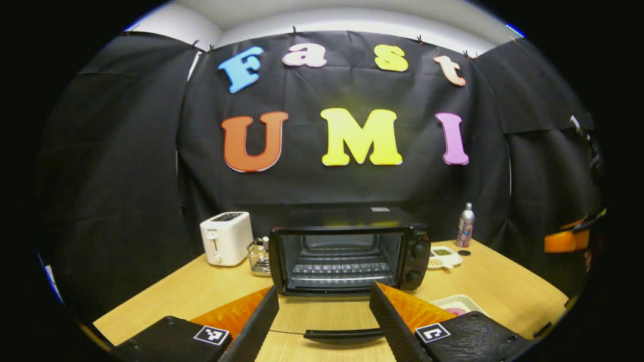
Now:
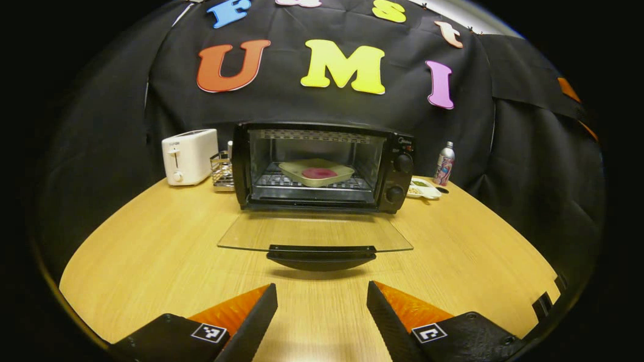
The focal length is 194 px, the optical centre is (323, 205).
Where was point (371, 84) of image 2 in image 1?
[388, 155]
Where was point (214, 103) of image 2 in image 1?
[244, 182]
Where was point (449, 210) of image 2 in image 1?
[469, 274]
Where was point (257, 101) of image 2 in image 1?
[284, 182]
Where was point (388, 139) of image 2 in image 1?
[405, 232]
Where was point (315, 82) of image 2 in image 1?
[335, 160]
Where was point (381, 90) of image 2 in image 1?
[398, 160]
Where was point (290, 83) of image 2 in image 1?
[313, 162]
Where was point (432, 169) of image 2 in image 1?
[454, 232]
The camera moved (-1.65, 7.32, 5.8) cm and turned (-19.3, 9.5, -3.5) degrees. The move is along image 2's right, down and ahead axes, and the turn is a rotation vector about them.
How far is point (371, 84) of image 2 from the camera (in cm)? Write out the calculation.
Match in image 1: (388, 155)
Lens distortion: too large to triangulate
Estimated depth ≈ 59.2 cm
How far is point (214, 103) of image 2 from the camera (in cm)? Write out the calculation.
Match in image 1: (244, 182)
Lens distortion: too large to triangulate
Estimated depth ≈ 56.2 cm
